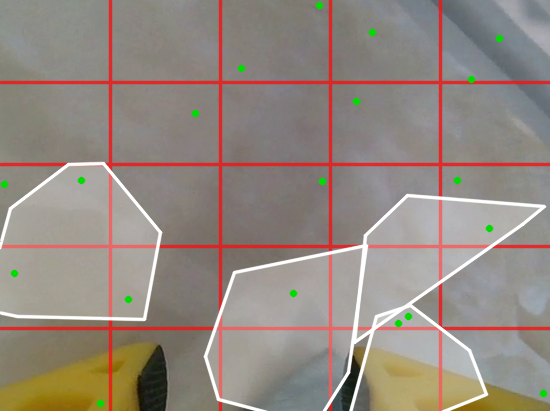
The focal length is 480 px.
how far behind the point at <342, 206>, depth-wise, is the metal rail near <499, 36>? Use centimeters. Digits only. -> 3.9
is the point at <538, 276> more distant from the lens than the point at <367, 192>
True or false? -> True
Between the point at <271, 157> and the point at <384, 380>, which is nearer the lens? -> point at <384, 380>
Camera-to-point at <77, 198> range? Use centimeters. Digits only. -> 9.3
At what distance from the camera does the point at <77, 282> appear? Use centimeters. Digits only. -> 9.1
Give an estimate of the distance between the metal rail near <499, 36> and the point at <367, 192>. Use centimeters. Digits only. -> 8.1
